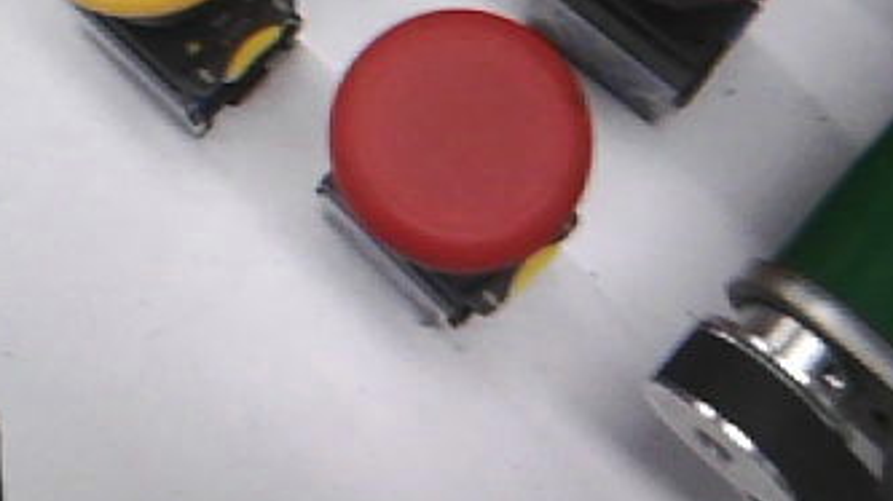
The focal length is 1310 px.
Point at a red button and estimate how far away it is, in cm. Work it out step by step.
Pixel: (459, 113)
Edge pixels: (331, 141), (591, 141)
Span in the image = 591 - 331 = 260 px
Real span ~ 3.7 cm
Distance = focal length * real span / span in the image = 1310 * 3.7 / 260 = 18.6 cm
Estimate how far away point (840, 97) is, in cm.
26.9
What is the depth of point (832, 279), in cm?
19.0
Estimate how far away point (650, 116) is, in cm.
26.3
